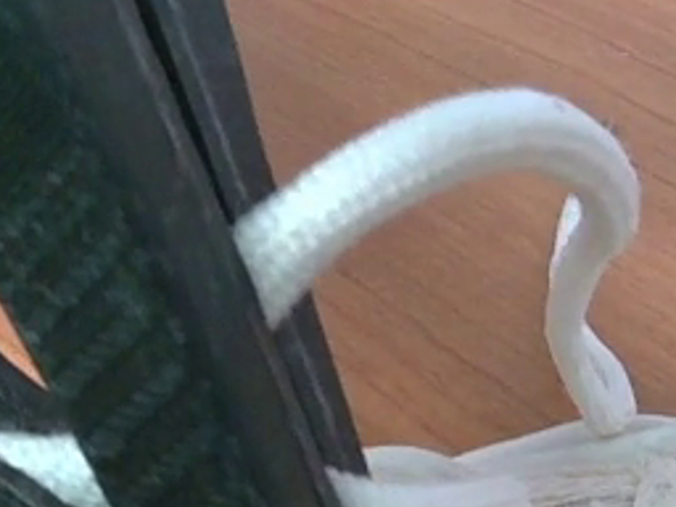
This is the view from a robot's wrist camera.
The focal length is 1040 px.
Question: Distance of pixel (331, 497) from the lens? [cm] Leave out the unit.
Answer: 6.1

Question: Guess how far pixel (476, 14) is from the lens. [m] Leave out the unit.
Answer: 0.321

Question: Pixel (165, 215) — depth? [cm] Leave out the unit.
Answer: 5.3

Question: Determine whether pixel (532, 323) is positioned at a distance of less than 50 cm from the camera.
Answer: Yep

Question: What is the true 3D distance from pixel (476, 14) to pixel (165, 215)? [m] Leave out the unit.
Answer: 0.281

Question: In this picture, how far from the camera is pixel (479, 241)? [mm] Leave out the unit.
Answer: 250

